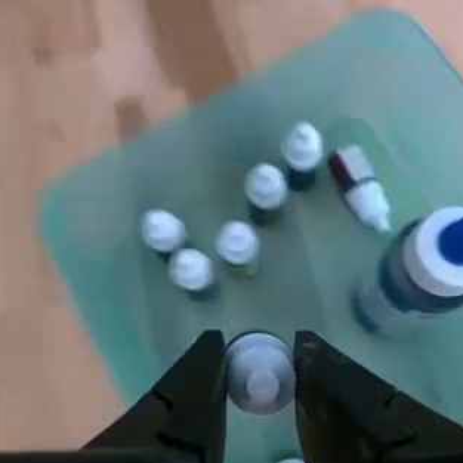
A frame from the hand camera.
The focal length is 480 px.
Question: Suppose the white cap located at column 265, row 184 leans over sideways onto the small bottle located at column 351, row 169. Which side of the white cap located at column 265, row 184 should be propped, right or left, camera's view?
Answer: right

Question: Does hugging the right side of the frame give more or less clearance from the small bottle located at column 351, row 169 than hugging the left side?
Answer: less

